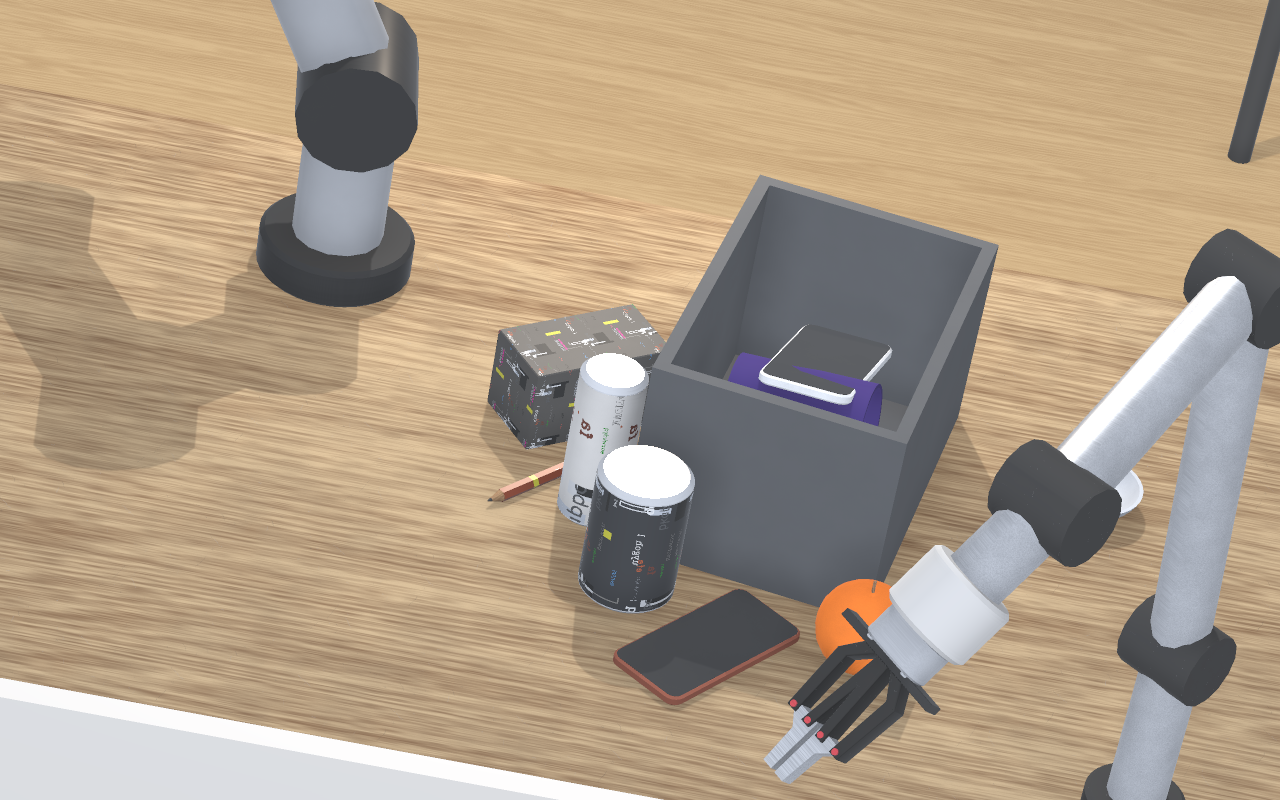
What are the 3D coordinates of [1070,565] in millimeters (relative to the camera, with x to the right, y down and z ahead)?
(270, 104, 2908)

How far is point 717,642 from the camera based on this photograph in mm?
3475

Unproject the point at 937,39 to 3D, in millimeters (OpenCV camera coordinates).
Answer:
(363, -440, 5646)

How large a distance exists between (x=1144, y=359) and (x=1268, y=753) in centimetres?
58.7

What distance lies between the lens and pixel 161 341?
3.694m

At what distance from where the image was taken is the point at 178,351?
3687mm

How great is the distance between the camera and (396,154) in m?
3.694

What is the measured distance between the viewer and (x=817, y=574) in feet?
11.570

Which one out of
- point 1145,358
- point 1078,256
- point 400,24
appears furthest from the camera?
point 1078,256

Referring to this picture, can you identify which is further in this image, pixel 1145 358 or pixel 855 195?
pixel 855 195

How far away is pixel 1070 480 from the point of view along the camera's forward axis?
2.892 meters

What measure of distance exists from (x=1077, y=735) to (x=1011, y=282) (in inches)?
23.69

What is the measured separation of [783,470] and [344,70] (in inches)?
19.29

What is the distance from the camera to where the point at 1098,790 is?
132.23 inches

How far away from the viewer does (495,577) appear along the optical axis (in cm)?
351.2

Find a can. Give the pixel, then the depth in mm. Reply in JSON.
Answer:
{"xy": [636, 529], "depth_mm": 3449}

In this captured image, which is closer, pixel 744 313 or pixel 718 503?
pixel 718 503

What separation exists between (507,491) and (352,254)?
29.5 cm
